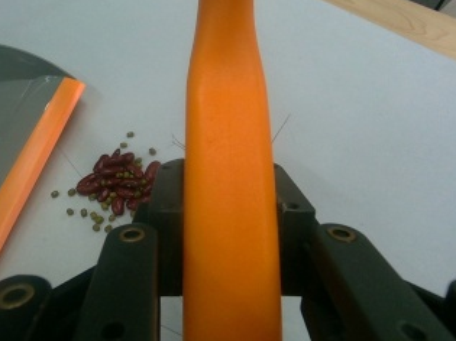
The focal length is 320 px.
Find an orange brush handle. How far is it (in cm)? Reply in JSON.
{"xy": [230, 247], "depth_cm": 7.3}
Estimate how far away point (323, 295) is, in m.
0.068
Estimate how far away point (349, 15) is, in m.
0.307
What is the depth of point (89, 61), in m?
0.287
